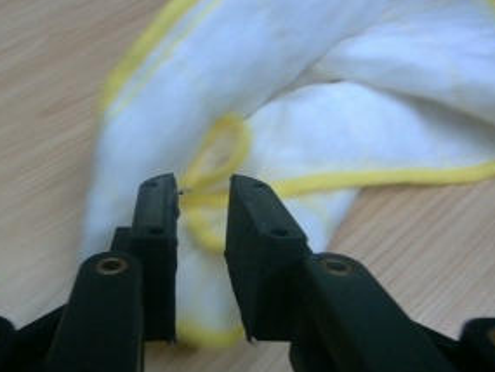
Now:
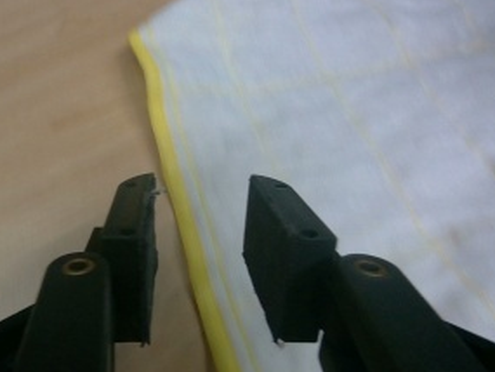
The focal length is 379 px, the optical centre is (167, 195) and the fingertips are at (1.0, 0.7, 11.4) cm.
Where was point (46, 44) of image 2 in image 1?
[35, 54]
